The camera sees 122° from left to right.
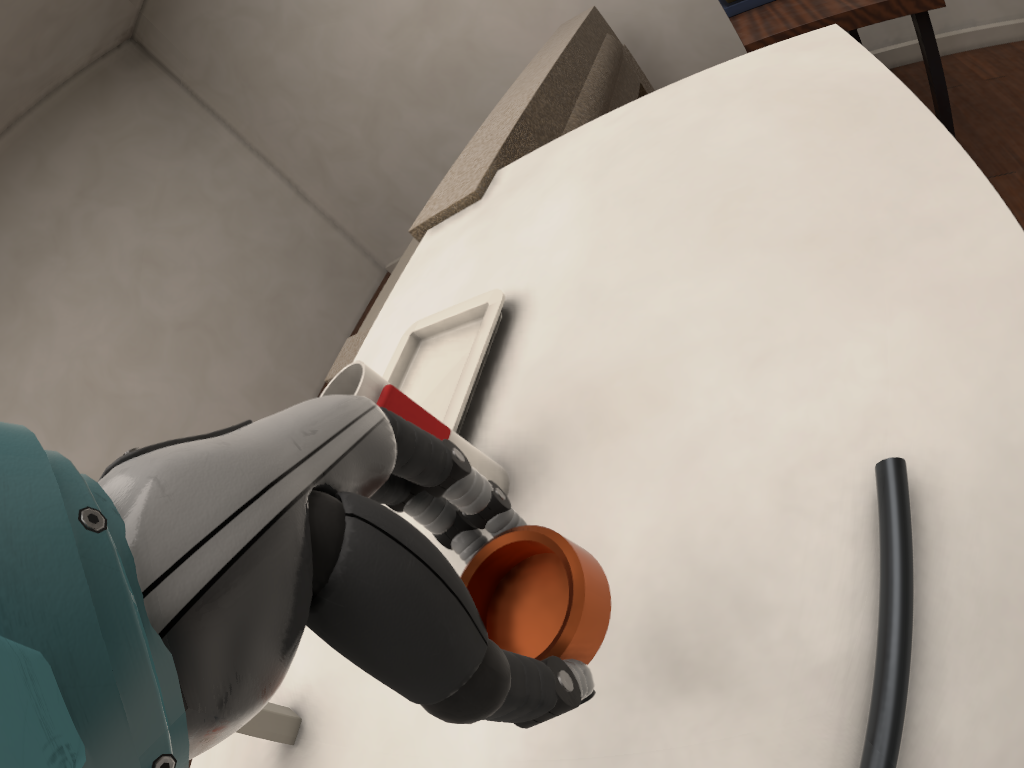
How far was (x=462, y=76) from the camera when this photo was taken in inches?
93.69

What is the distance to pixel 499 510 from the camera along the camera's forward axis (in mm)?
179

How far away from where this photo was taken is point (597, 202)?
1.712 feet

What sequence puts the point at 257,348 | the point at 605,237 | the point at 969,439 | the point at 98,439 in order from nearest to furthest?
the point at 969,439 < the point at 605,237 < the point at 98,439 < the point at 257,348

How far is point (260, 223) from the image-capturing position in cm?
315.3

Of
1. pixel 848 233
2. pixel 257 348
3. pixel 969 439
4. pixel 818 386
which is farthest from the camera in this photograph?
pixel 257 348

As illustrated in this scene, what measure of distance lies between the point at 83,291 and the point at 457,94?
2635mm

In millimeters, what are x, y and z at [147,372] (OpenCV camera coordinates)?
(-2289, -72, 2407)

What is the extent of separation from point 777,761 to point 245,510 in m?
0.23

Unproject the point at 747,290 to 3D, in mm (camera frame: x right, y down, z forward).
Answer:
(167, -66, 308)

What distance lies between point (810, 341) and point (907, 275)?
83 mm

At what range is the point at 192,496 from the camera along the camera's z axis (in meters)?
0.06

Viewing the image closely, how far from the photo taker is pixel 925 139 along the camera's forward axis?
25.4 cm

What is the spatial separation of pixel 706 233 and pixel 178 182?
12.027 ft

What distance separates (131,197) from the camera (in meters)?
2.37

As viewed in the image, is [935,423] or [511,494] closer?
[935,423]

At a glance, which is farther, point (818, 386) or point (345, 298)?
point (345, 298)

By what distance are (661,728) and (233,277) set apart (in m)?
3.57

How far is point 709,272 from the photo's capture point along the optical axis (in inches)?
13.50

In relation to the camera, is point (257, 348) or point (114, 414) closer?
point (114, 414)

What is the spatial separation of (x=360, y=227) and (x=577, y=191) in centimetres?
350.7

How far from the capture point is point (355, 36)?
7.351 ft

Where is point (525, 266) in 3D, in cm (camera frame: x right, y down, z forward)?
(1.5, -13.4, 53.7)
